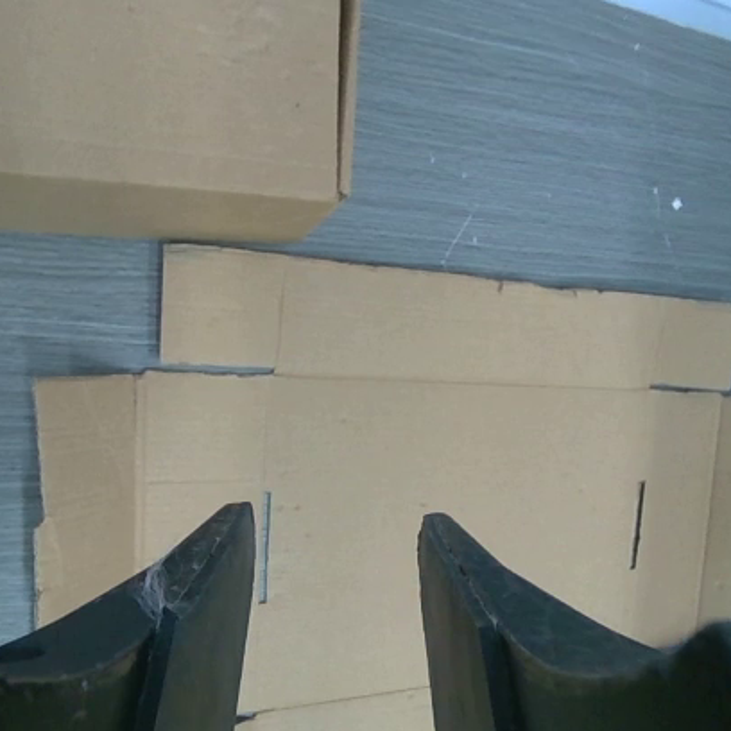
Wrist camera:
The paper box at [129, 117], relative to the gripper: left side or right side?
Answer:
left
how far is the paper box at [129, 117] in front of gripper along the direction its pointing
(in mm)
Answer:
172 mm
